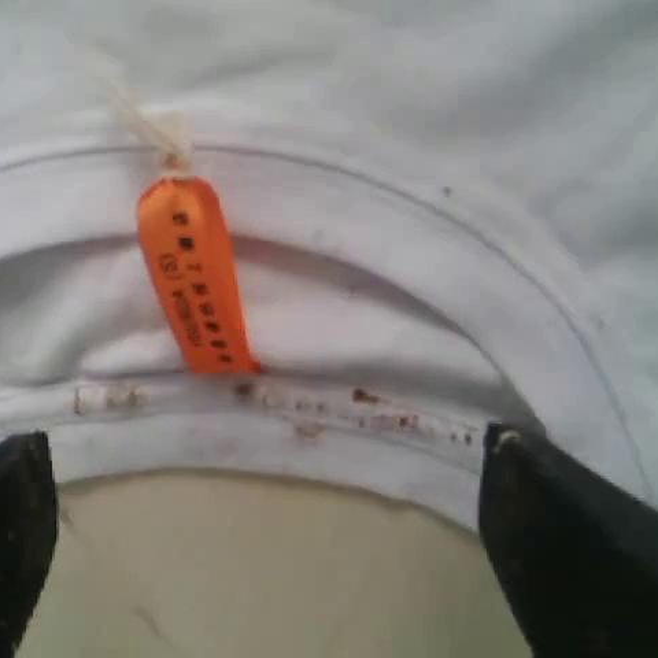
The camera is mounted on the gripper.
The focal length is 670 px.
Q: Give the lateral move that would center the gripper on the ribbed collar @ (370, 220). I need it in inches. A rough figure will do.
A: Looks like 1 in right.
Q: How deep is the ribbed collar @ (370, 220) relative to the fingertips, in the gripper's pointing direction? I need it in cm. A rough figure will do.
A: It's 4 cm.
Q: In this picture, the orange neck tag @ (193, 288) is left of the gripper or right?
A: Easy: left.
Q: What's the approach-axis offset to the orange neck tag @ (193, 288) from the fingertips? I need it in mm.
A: 28 mm or so.
